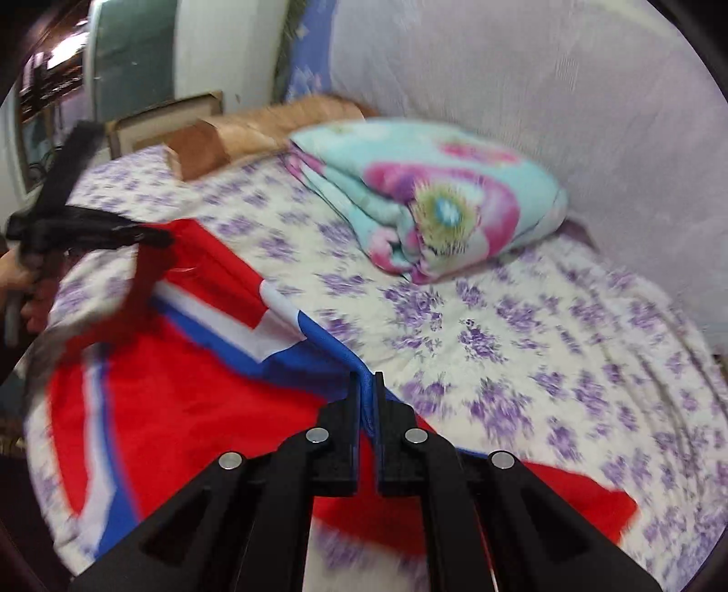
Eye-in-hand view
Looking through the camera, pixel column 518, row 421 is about 0.249 metres away.
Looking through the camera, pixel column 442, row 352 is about 0.297 metres away.
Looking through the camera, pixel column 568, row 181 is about 0.434 metres away.
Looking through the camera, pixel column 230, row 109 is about 1.078 metres away.
